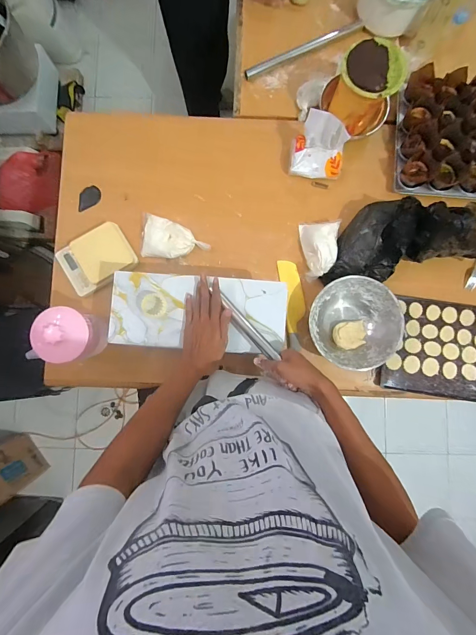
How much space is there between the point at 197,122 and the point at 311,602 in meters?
0.972

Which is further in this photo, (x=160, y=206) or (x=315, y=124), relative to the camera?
(x=160, y=206)

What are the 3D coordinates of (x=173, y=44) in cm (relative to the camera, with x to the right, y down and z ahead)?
(-23.9, -101.3, 114.6)

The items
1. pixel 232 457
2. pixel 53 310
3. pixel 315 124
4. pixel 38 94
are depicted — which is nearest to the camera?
pixel 232 457

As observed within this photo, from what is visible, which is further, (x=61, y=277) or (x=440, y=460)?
(x=440, y=460)

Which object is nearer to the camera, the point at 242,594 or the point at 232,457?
the point at 242,594

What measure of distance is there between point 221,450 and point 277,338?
319 mm

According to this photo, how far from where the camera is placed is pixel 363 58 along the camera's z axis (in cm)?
65.6

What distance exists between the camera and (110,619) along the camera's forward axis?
0.613ft

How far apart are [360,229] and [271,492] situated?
643mm

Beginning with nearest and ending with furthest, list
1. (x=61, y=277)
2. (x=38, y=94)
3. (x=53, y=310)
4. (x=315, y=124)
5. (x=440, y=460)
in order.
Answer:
1. (x=53, y=310)
2. (x=315, y=124)
3. (x=61, y=277)
4. (x=38, y=94)
5. (x=440, y=460)

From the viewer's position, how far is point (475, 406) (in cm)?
149.0

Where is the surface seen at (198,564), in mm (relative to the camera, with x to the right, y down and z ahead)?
(-29, 177, 220)

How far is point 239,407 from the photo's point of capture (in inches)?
17.39

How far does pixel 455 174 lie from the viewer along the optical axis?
0.763 meters

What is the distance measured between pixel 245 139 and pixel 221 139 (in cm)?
6.7

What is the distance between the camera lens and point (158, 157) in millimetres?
842

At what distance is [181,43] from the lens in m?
1.127

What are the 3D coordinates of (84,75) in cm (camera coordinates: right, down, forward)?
(-80.4, -126.8, 161.6)

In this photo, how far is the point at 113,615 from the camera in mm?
189

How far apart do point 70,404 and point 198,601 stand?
1.690 meters

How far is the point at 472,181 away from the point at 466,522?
1.674m

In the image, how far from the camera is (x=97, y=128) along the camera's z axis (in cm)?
80.9
